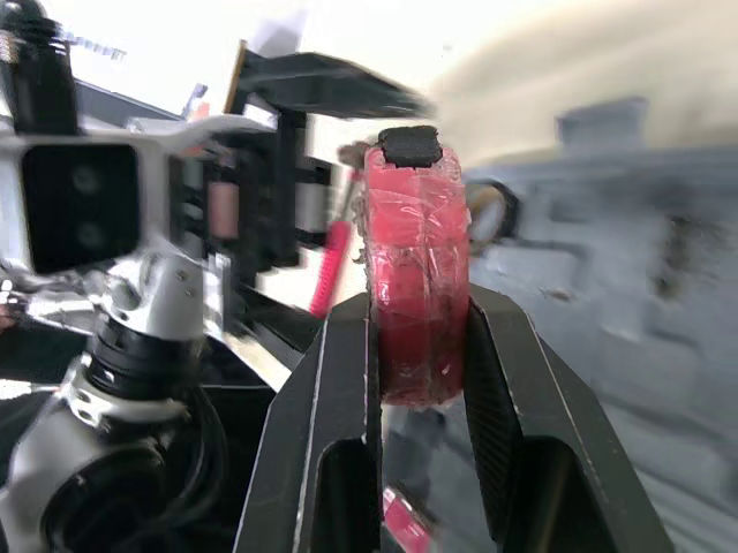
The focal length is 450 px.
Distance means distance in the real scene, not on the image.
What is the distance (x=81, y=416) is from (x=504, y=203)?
26.3 cm

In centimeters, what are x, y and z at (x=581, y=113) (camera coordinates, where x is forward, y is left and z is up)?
(19.6, -9.5, 7.1)

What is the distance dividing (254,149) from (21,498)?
23.4 cm

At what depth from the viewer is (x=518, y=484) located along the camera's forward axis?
0.203 ft

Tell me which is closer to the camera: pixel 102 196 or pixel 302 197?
pixel 102 196

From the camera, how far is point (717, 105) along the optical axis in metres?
0.158

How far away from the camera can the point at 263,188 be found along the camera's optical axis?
6.69 inches

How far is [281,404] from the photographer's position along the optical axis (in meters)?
0.065

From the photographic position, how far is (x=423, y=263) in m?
0.080

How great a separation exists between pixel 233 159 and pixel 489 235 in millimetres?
133

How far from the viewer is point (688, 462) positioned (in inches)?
5.38

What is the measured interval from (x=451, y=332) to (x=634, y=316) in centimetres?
11.9

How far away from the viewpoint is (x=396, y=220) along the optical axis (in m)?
0.081

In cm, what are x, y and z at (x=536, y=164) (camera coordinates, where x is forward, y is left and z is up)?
(21.0, -7.9, 5.1)

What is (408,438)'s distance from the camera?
10.36 inches

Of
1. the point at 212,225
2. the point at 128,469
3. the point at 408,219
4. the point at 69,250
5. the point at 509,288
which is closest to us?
the point at 408,219

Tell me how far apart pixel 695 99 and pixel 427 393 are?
164 mm

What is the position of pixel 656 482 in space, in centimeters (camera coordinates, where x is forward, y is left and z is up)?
(14.0, -9.2, -6.7)

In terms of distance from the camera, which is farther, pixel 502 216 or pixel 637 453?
pixel 502 216

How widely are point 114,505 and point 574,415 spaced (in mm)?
285

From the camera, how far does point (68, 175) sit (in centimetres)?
13.4

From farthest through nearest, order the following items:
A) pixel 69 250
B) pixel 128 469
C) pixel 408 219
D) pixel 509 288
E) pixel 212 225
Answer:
pixel 128 469 → pixel 509 288 → pixel 212 225 → pixel 69 250 → pixel 408 219
